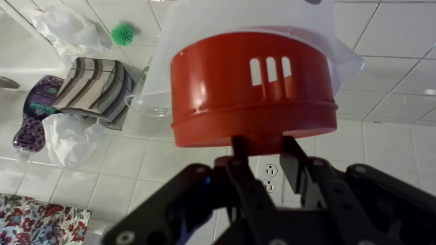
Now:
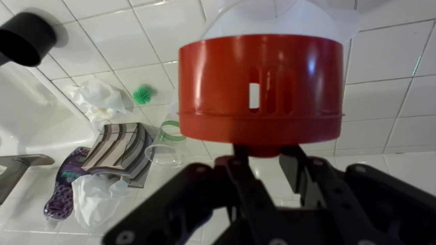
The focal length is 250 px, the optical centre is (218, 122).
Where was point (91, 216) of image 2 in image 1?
[66, 158]
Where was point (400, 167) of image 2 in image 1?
[375, 136]
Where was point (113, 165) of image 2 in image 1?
[89, 108]
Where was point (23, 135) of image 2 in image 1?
out of view
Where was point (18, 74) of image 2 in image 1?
out of view
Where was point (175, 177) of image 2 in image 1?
on the gripper
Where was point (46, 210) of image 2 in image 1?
[16, 142]
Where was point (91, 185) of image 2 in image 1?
[64, 127]
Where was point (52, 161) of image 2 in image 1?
[17, 85]
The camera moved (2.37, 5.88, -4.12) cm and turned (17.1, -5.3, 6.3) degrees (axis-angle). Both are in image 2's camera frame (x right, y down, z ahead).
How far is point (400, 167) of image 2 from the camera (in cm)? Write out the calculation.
Same point in image 1: (375, 136)
Lens distortion: small
With the camera's turn undone = (375, 136) rotated by (-17.1, 5.3, -6.3) degrees = (425, 197)
Shift in y = 197 - 167 = 30 px
Pixels from centre = 197 - 122 = 75 px
Depth = (focal length · move down - pixels from centre · move ahead) / shift = (250 · 5.88 - 75 · (-4.12)) / 30 = (1470 - (-309)) / 30 = 1779 / 30 = 59.3 cm
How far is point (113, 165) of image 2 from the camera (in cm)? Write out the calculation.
Same point in image 1: (89, 108)
Lens distortion: small
With the camera's turn undone = (89, 108) rotated by (-17.1, 5.3, -6.3) degrees = (116, 196)
Shift in y = 196 - 165 = 31 px
Pixels from centre = 196 - 122 = 74 px
Depth = (focal length · move down - pixels from centre · move ahead) / shift = (250 · 5.88 - 74 · (-4.12)) / 31 = (1470 - (-304.88)) / 31 = 1774.88 / 31 = 57.3 cm
